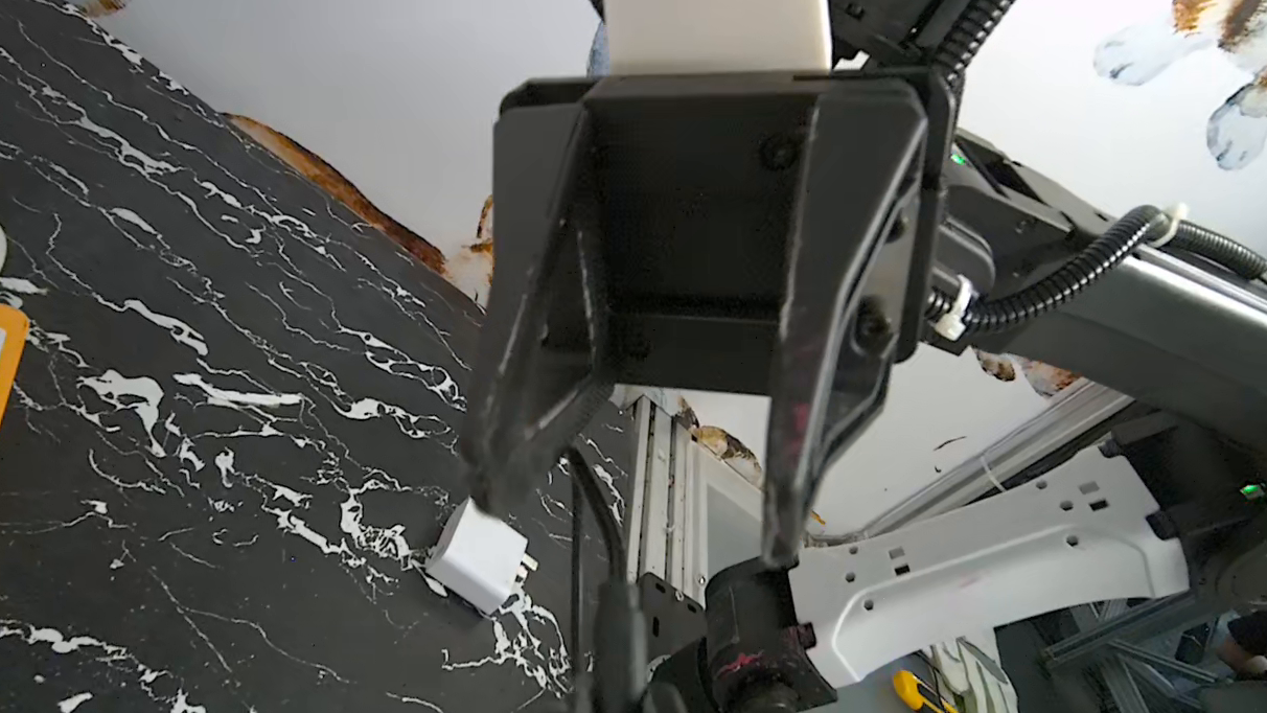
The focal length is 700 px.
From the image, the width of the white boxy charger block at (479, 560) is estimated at 2.4 inches.
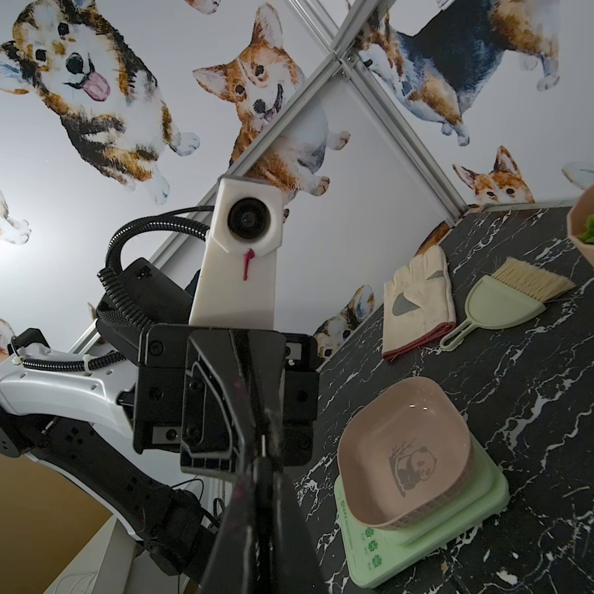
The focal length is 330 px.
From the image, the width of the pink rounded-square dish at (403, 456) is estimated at 5.7 inches.
